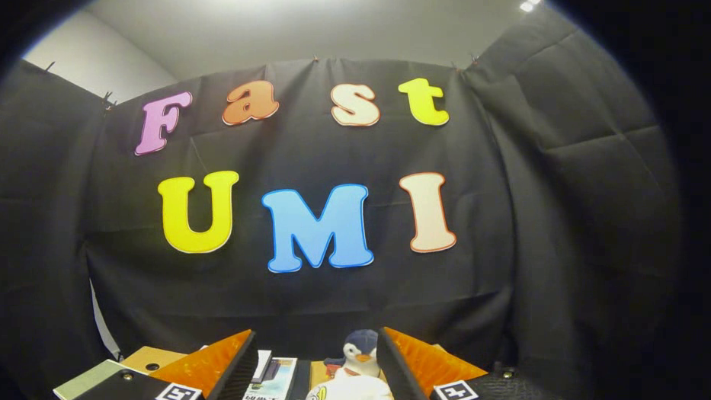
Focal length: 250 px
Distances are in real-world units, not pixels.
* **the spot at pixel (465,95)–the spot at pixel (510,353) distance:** 130.5 centimeters
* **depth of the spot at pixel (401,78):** 100.6 centimeters
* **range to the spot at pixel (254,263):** 76.6 centimeters
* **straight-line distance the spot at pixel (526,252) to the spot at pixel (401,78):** 97.9 centimeters
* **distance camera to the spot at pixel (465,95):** 101.6 centimeters
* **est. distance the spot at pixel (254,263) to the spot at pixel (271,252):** 7.6 centimeters
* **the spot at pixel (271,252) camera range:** 78.2 centimeters
